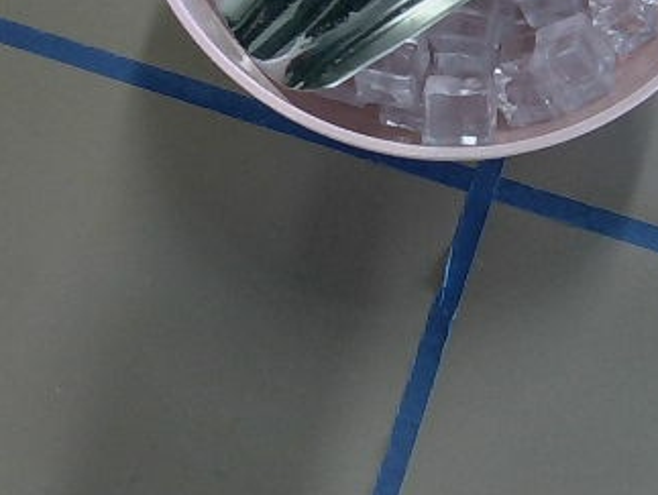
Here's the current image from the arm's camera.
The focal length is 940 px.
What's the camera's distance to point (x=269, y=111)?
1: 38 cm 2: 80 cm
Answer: 1
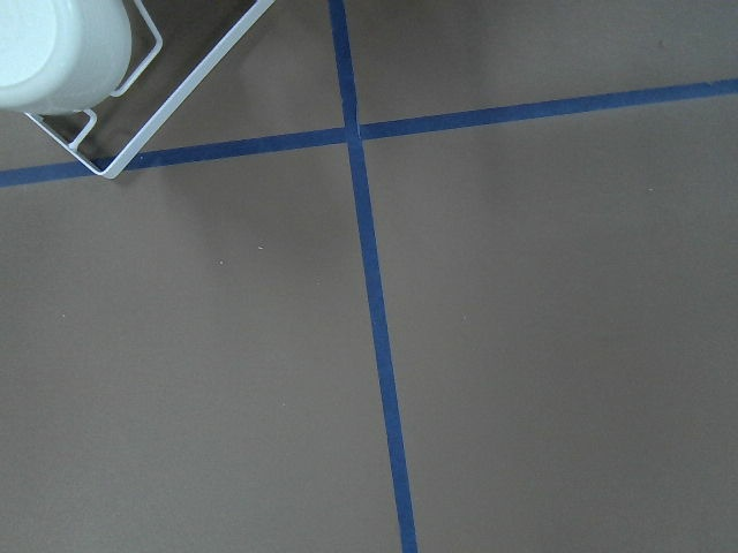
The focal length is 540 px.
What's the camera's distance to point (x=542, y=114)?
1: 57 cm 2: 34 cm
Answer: 2
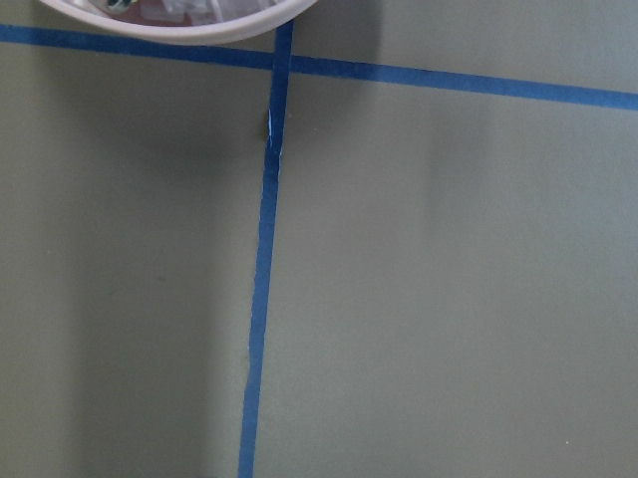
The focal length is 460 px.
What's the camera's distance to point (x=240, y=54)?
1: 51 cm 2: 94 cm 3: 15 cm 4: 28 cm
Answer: 4
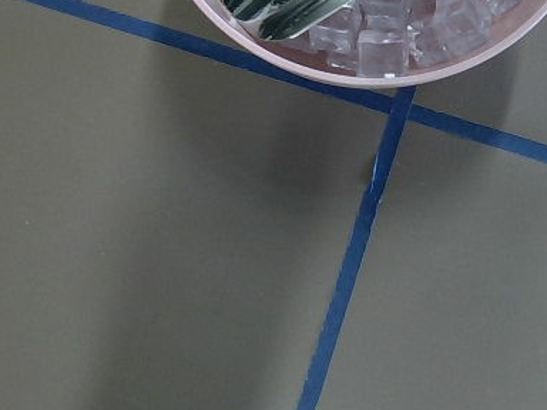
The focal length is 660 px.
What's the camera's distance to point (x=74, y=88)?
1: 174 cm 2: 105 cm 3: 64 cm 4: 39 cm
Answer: 4
